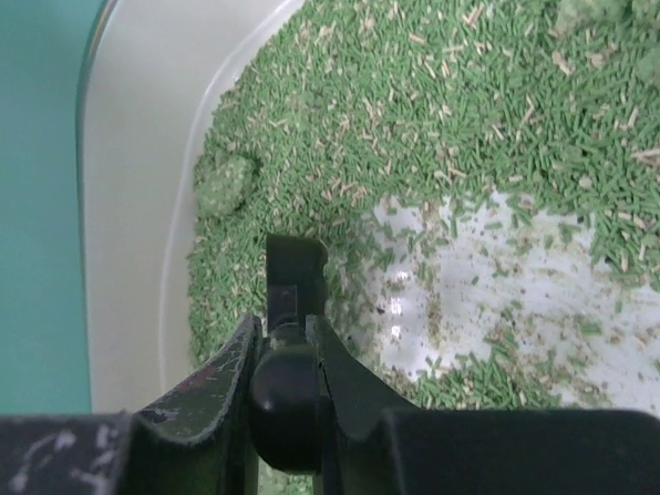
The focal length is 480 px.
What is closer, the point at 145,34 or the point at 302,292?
the point at 302,292

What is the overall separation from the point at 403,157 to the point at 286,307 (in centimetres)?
9.9

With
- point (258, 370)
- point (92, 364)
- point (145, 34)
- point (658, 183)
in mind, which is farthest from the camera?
point (145, 34)

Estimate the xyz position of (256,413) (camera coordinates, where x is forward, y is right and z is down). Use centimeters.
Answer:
(8.9, -1.4, 3.1)

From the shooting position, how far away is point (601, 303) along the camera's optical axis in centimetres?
18.1

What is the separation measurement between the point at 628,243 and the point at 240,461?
0.164 metres

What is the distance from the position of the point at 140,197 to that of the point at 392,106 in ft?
0.537

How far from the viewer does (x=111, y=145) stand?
0.933 feet

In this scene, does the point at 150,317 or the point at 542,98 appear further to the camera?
the point at 150,317

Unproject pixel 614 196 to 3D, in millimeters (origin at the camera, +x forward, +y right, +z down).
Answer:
(181, 104, -19)

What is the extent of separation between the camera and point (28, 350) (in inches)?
8.33

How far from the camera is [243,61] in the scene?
0.315 metres

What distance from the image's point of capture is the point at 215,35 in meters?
0.298

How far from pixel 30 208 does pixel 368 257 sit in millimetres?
169

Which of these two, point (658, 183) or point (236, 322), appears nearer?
point (658, 183)

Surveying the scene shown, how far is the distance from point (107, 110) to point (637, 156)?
0.890ft

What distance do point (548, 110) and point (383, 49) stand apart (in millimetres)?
91

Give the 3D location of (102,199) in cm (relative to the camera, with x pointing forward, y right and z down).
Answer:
(27.4, -13.4, -2.8)

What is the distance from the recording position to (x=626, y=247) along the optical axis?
0.178 m

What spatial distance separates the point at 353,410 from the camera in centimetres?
7.6

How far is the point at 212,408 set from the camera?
77 mm

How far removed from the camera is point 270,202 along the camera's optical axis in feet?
0.937

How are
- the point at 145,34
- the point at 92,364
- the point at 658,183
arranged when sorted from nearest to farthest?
the point at 658,183, the point at 92,364, the point at 145,34
